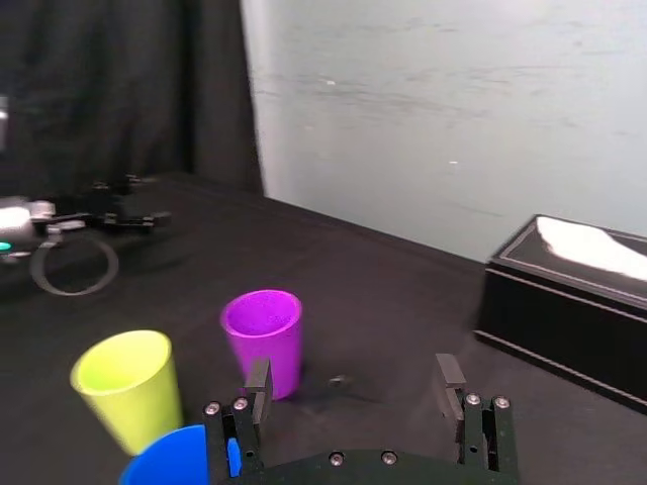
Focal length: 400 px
1. Camera-to-purple cup at (265, 338) range?
Roughly 12.0 inches.
2. Camera-to-point at (74, 84) range?
Roughly 31.1 inches.
3. Camera-to-point at (201, 452) range?
Roughly 9.5 inches.
4. Camera-to-point at (485, 383) range?
Roughly 13.9 inches.
5. Camera-to-point at (622, 324) range?
Roughly 11.8 inches.
